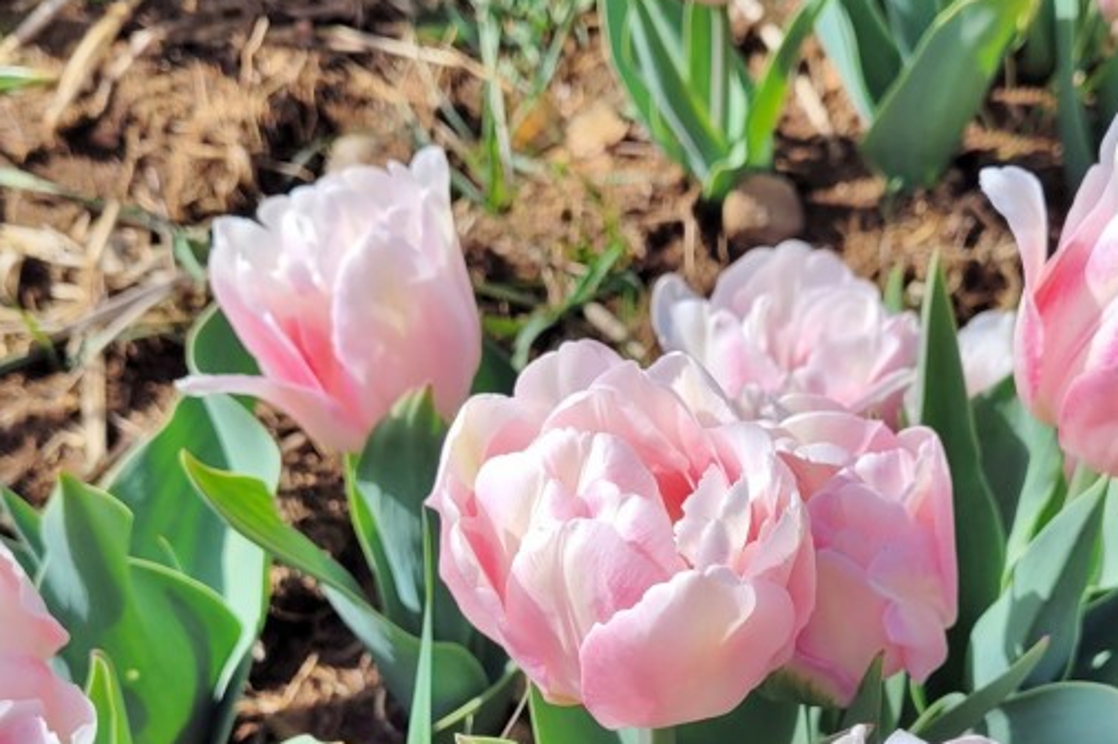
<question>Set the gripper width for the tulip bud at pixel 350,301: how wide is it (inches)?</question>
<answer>around 2.0 inches</answer>
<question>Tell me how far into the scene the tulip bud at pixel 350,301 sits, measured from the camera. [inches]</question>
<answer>around 15.5 inches</answer>
